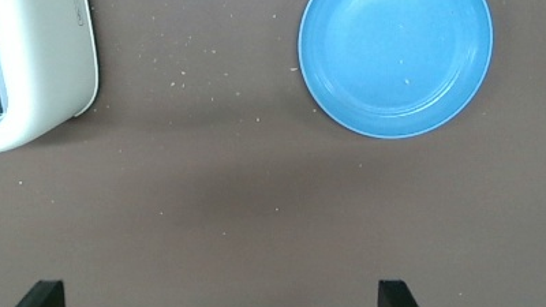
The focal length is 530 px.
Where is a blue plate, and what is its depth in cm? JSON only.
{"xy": [396, 25], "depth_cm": 55.4}
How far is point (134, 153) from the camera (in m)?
0.59
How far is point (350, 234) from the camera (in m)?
0.61
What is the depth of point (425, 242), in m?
0.61
